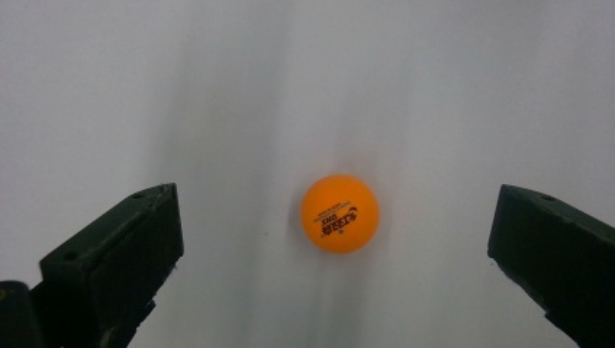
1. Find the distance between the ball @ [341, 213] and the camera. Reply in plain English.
Along the camera's viewing axis, the ball @ [341, 213] is 14.4 cm out.
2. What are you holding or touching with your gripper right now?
Nothing.
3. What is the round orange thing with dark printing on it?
It is an orange ball that looks like a table tennis ball.
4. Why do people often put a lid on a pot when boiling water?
A lid traps heat and steam, so the water boils faster and uses less energy.
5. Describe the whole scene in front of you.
A single orange ball with dark printing sits on a plain, pale grey or white surface. My two black gripper fingers show at the left and right edges, open on either side of it. Nothing else is lying on the surface.
